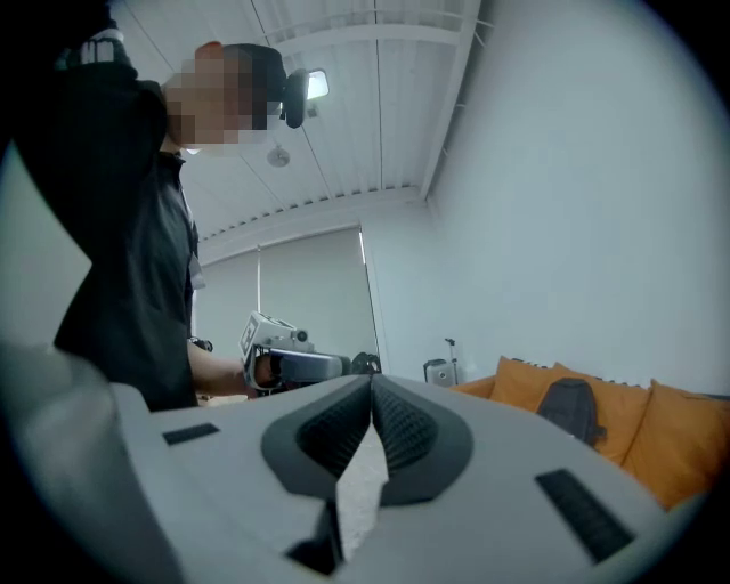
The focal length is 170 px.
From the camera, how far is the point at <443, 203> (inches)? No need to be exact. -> The point at <443, 203> sits about 71 inches away.
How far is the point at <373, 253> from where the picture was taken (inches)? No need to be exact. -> The depth is 81 inches.
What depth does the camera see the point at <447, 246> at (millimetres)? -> I'd estimate 1850 millimetres.
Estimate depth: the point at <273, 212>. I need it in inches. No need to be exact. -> Looks like 84 inches.
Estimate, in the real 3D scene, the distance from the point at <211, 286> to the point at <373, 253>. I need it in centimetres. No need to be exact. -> About 281 centimetres, straight-line.
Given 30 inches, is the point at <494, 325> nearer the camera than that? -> Nope
